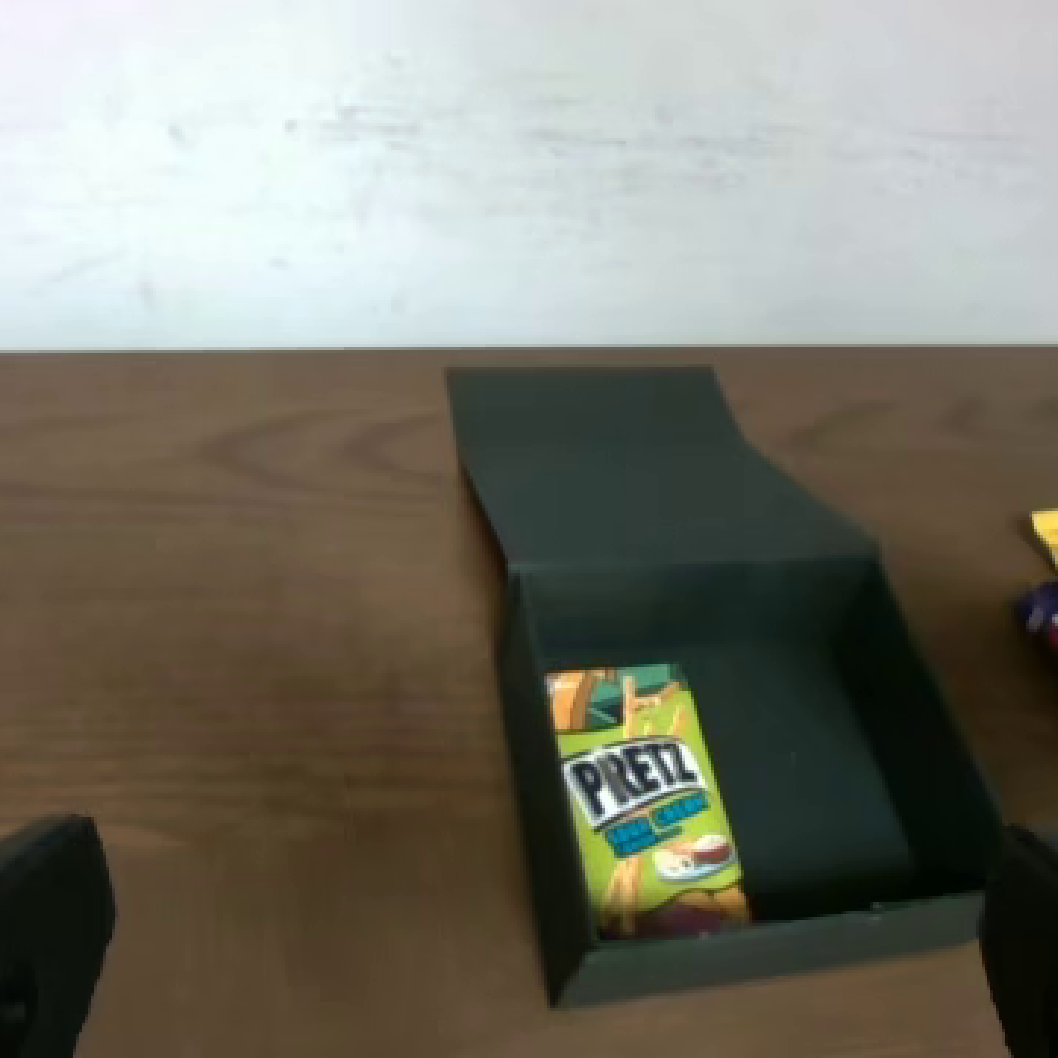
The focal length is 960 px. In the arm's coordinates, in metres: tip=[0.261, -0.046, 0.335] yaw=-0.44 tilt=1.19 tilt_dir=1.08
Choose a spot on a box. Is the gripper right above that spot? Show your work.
Box: at (686, 562)
Going straight down, the gripper lands: below the image
Error right in the image ≈ 0.114 m
Error up in the image ≈ 0.277 m
Image right, in the arm's axes = (cos(yaw), sin(yaw)) = (cos(-0.44), sin(-0.44)) = (0.905, -0.426)
Image up, in the arm's axes = (-sin(yaw), cos(yaw)) = (0.426, 0.905)
Move = error right * image right + error up * image up = 0.114 * (0.905, -0.426) + 0.277 * (0.426, 0.905) = (0.221, 0.202) m
Target = tip + move = (0.261, -0.046) + (0.221, 0.202) = (0.482, 0.156) m
Distance to move = sqrt(0.221^2 + 0.202^2) = 0.299 m
Lined up (within 0.02 m)? 0.299 >= 0.02, so no
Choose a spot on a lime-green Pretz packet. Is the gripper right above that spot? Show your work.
Lime-green Pretz packet: at (639, 774)
Going straight down, the gripper lands: below the image
Error right in the image ≈ 0.096 m
Error up in the image ≈ 0.182 m
Image right, in the arm's axes = (cos(yaw), sin(yaw)) = (cos(-0.44), sin(-0.44)) = (0.905, -0.426)
Image up, in the arm's axes = (-sin(yaw), cos(yaw)) = (0.426, 0.905)
Move = error right * image right + error up * image up = 0.096 * (0.905, -0.426) + 0.182 * (0.426, 0.905) = (0.164, 0.124) m
Target = tip + move = (0.261, -0.046) + (0.164, 0.124) = (0.425, 0.078) m
Distance to move = sqrt(0.164^2 + 0.124^2) = 0.206 m
Lined up (within 0.02 m)? 0.206 >= 0.02, so no
